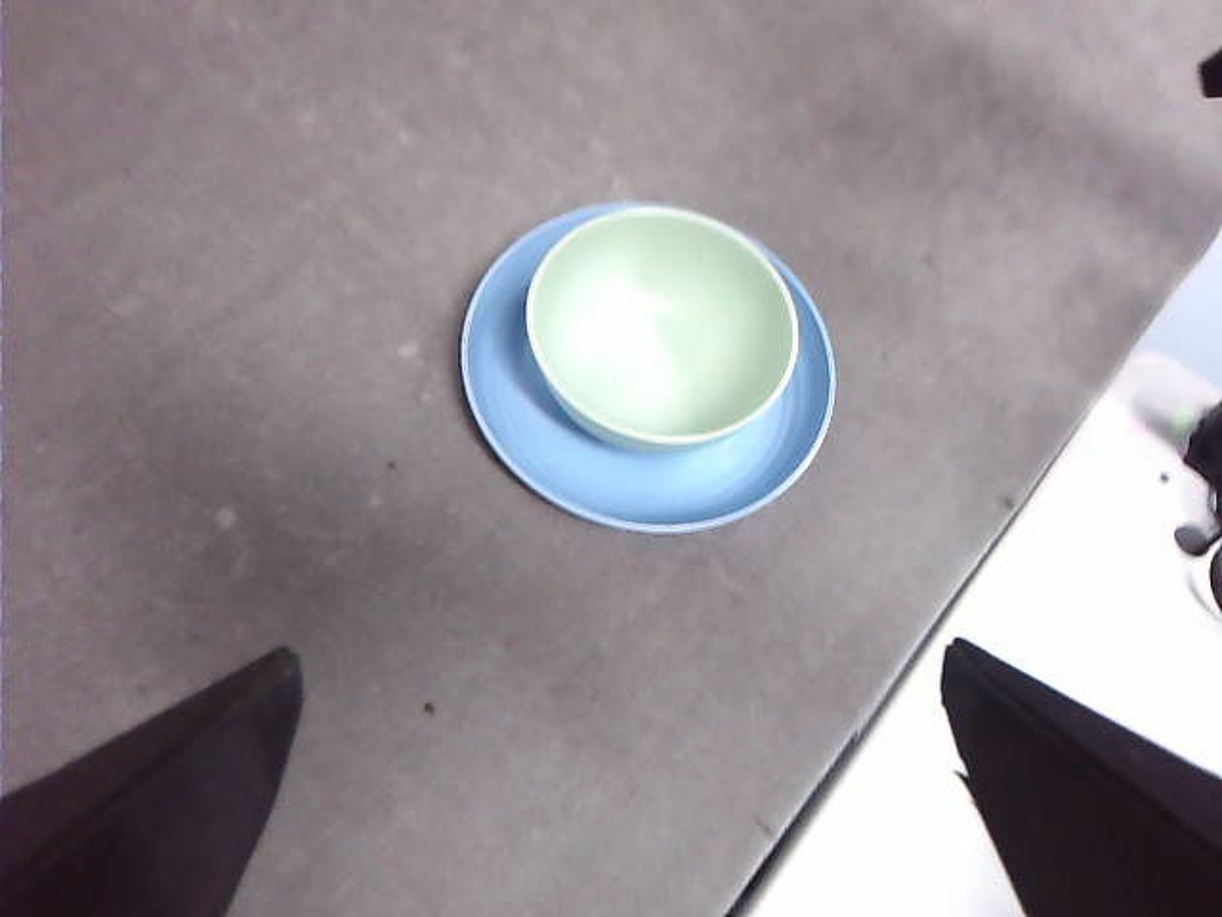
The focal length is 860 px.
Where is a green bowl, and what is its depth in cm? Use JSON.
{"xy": [659, 314], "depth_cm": 49.4}
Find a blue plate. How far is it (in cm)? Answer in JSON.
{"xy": [697, 488], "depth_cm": 45.4}
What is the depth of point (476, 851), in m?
0.373
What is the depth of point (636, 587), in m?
0.433
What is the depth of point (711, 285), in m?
0.480
